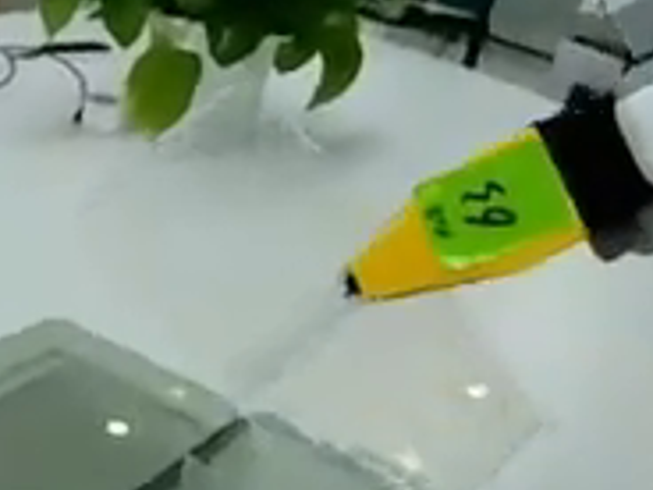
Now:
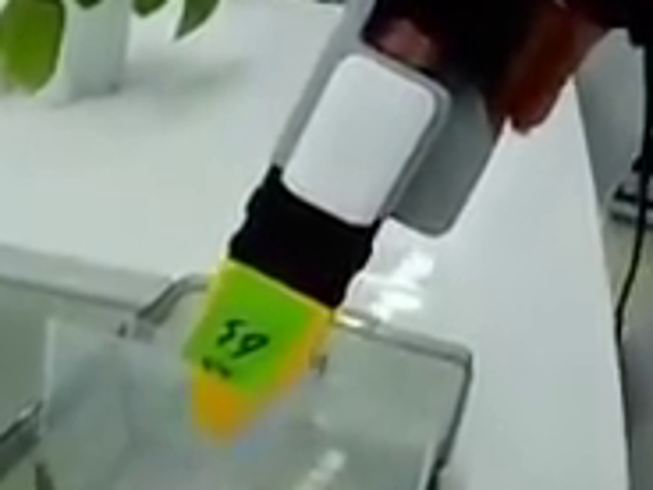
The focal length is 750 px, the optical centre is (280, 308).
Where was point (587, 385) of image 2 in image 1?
out of view
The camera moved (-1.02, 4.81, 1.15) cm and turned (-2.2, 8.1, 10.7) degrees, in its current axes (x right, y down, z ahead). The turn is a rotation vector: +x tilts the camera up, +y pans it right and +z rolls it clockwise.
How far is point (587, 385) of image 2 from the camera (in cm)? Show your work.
Same point in image 1: out of view, so can't triangulate
Depth by eye ≈ 34.7 cm
